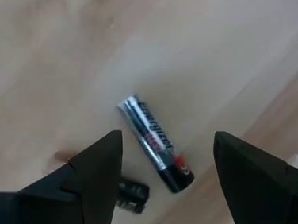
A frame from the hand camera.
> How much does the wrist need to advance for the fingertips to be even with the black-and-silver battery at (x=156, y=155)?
0.007 m.
